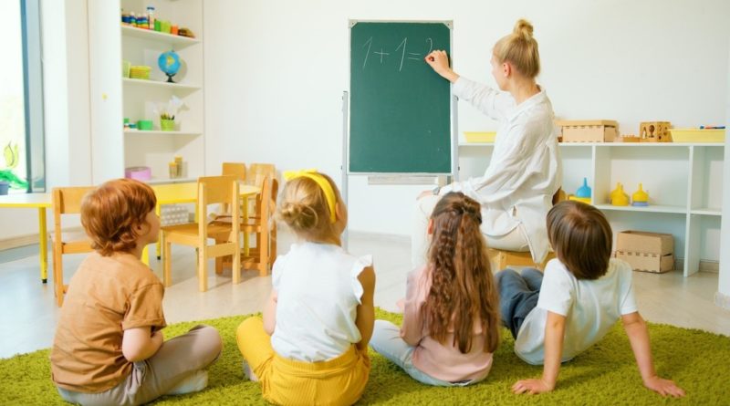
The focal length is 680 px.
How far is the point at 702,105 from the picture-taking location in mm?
4484

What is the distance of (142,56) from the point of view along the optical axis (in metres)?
6.66

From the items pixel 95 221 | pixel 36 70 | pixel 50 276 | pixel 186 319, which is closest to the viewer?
pixel 95 221

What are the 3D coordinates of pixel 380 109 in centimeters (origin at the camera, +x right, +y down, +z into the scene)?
(8, -52, 377)

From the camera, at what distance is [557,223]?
2248mm

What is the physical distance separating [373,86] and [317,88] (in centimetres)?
255

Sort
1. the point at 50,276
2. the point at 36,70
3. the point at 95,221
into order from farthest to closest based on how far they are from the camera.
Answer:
the point at 36,70 > the point at 50,276 > the point at 95,221

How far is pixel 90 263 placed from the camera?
2.03 meters

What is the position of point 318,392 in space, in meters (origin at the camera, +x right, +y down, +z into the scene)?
(-0.14, 0.58, 2.07)

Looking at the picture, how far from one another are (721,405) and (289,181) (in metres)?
1.57

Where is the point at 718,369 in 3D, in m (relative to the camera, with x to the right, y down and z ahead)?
(1.33, 0.63, 2.53)

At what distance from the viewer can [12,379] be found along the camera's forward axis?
8.02ft

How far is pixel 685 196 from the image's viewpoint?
4.59 metres

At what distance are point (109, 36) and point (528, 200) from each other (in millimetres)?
4520

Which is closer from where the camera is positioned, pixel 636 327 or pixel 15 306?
pixel 636 327

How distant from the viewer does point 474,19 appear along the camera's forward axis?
5.42 metres

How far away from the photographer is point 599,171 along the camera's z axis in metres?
4.68

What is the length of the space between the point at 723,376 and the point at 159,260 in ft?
12.3

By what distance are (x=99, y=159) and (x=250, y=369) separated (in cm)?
438

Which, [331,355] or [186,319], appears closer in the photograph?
[331,355]

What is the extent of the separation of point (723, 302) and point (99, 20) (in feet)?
17.7

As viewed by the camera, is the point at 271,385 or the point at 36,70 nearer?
the point at 271,385

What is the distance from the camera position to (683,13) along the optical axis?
452 cm
